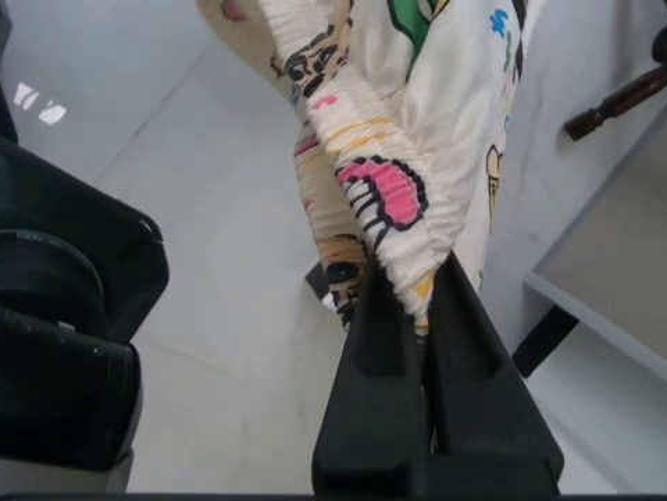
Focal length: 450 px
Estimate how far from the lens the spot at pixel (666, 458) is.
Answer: Measured from the camera, the spot at pixel (666, 458) is 96.2 cm away.
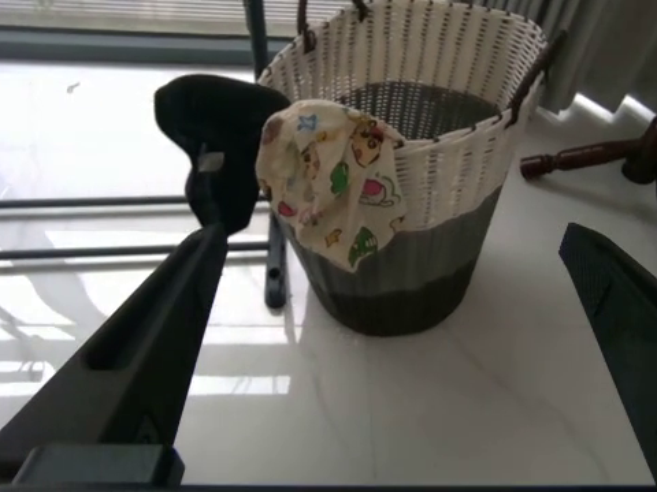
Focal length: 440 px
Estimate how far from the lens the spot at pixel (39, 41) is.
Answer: Measured from the camera, the spot at pixel (39, 41) is 133.2 cm away.
